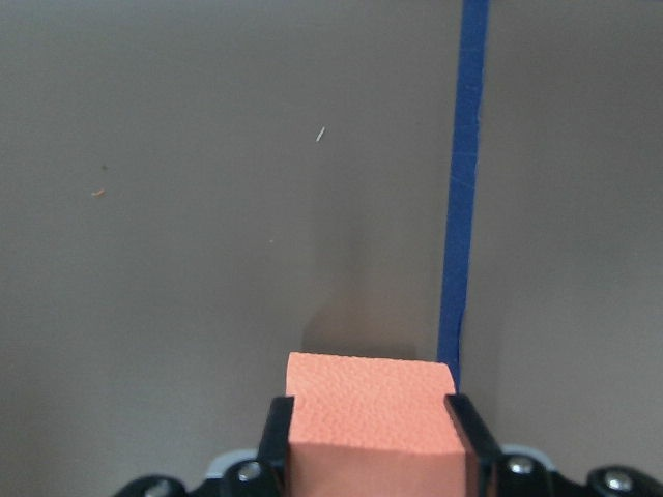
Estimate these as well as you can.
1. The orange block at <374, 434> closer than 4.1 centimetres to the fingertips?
Yep.
